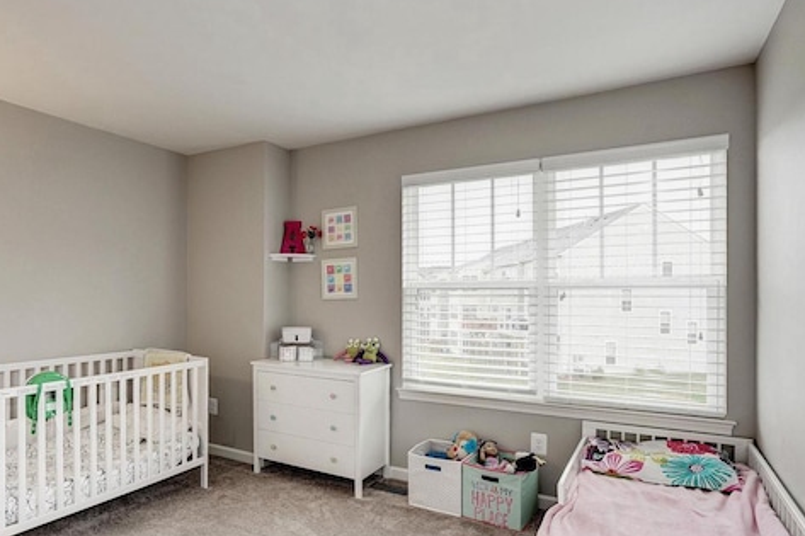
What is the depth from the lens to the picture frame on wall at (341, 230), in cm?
372.7
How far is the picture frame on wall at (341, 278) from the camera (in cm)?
373.0
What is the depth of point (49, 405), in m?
2.513
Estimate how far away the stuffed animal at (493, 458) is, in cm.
298.2
